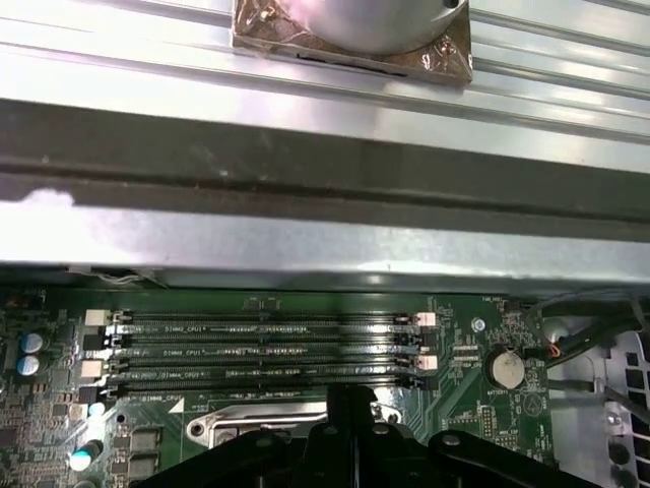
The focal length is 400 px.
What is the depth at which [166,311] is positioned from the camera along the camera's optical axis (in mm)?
184

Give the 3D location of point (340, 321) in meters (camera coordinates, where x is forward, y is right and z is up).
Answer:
(0.203, 0.009, -0.037)

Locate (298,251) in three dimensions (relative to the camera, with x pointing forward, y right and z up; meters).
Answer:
(0.052, -0.003, 0.000)

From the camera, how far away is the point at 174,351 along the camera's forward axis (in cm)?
18.2

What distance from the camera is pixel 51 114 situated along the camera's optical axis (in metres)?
0.047

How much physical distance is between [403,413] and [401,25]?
0.218 metres

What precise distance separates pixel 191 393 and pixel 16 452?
0.070m

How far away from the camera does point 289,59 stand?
25.1 cm

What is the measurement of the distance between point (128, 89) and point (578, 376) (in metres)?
0.321

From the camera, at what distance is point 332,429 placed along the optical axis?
0.110 metres

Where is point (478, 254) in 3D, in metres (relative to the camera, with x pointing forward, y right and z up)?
(0.058, 0.023, -0.001)

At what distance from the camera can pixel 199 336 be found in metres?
0.186

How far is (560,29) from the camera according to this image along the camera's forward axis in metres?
0.306

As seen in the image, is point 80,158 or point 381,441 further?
point 381,441

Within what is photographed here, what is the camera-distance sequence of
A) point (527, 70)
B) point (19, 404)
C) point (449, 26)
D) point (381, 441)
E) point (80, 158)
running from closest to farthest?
point (80, 158)
point (381, 441)
point (19, 404)
point (449, 26)
point (527, 70)

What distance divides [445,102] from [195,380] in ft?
0.759

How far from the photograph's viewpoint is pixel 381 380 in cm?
20.1

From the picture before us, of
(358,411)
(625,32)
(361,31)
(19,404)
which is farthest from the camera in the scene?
(625,32)

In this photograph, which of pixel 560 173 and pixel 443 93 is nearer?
pixel 560 173

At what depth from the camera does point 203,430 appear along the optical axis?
0.180 m

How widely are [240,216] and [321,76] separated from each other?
0.752 ft

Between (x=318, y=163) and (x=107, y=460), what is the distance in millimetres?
180

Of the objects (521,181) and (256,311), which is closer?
(521,181)
